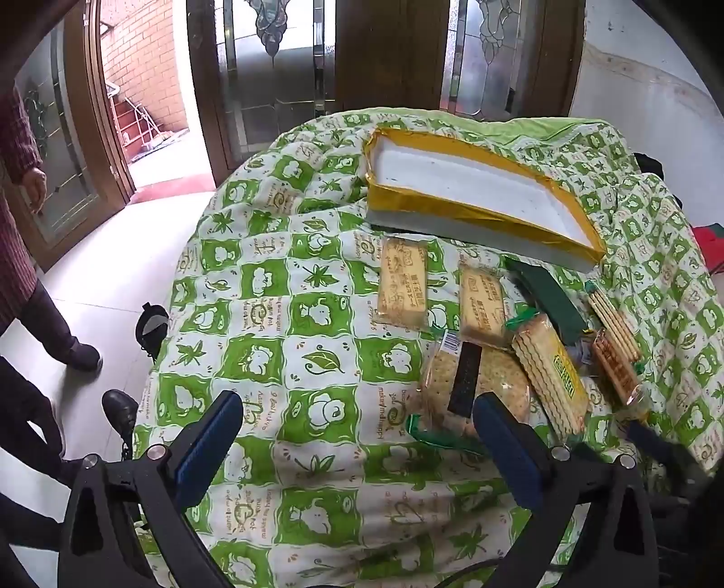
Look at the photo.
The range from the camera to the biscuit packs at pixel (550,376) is 0.142m.
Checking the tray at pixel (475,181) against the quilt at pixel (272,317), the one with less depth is the quilt.
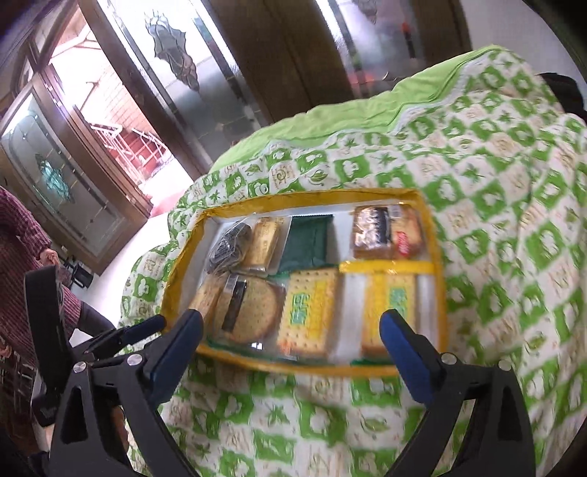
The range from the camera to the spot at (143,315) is 0.287m.
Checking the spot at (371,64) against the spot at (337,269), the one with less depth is the spot at (337,269).
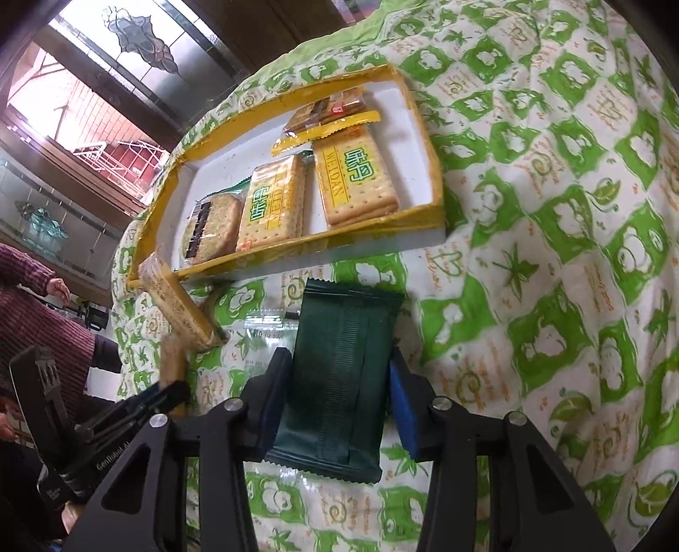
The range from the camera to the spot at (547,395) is 0.083m.
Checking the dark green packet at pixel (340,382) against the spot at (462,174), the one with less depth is the dark green packet at pixel (340,382).
